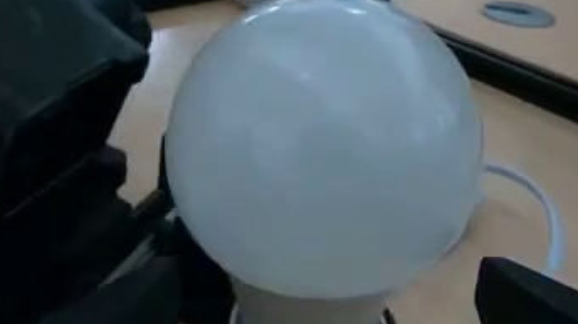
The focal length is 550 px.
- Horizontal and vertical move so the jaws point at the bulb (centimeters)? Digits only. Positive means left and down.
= +0, -3
